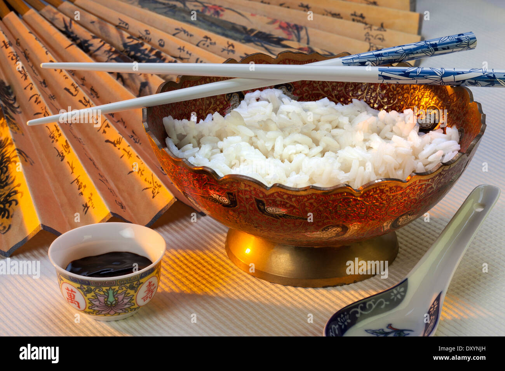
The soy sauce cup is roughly 0.044 m across.
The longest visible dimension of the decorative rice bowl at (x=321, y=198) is 0.131 m.
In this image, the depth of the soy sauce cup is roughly 0.308 m.
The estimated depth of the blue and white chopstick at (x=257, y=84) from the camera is 0.347 m.
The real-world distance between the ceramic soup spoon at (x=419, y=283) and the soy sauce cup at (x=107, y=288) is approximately 0.133 m.
